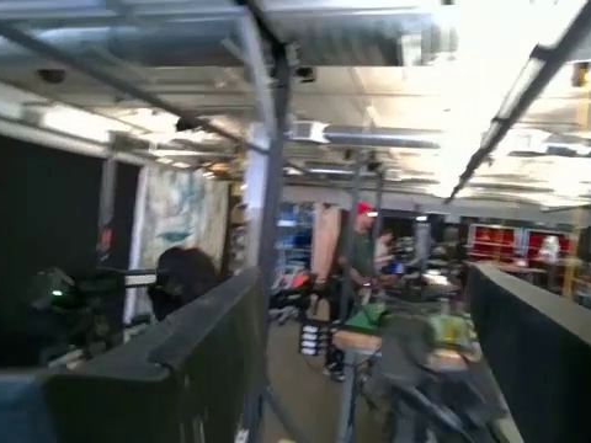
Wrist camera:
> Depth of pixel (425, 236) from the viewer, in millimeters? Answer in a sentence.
Pixel (425, 236) has a depth from the camera of 3877 mm.
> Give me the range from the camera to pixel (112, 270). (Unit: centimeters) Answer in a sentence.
In this image, the depth of pixel (112, 270) is roughly 298.6 cm.
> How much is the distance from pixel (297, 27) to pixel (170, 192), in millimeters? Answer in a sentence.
Measured in 3D, the distance from pixel (297, 27) to pixel (170, 192) is 1720 mm.
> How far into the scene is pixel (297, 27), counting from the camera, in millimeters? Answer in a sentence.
Pixel (297, 27) lies at roughly 2491 mm from the camera.
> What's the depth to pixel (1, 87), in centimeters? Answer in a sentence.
Pixel (1, 87) lies at roughly 411.2 cm from the camera.
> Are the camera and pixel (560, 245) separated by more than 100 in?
yep
